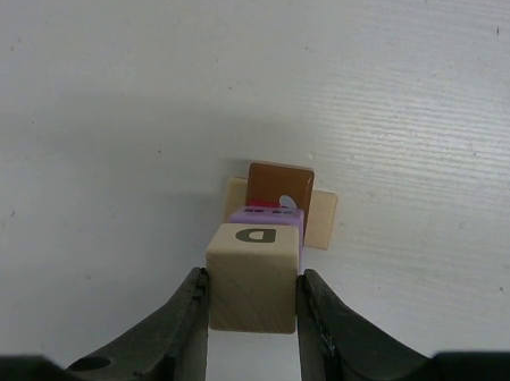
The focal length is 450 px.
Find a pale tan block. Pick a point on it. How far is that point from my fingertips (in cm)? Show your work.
Where the fingertips would meet: at (253, 278), depth: about 14.9 cm
Pale tan block: at (252, 273), depth: about 13.8 cm
Forward = object depth - fingertip depth = 13.8 - 14.9 = -1.1 cm
Right of the fingertips: about 0.0 cm
Down from the fingertips: about -0.3 cm
Straight-line distance = sqrt(forward^2 + right^2 + down^2) = sqrt((-1.1)^2 + 0.0^2 + (-0.3)^2) = 1.1 cm
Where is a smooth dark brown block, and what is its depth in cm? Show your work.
Pixel: (275, 185)
Edges: (246, 190), (310, 199)
Size in the image = sqrt((310 - 246)^2 + (199 - 190)^2) = 65 px
Real size: about 3.0 cm
Depth = focal length * real size / size in the image = 450 * 3.0 / 65 = 20.8 cm
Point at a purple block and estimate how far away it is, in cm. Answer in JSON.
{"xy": [245, 216], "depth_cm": 17.8}
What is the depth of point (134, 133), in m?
0.249
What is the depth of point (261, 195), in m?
0.205
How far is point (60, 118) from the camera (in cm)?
25.2
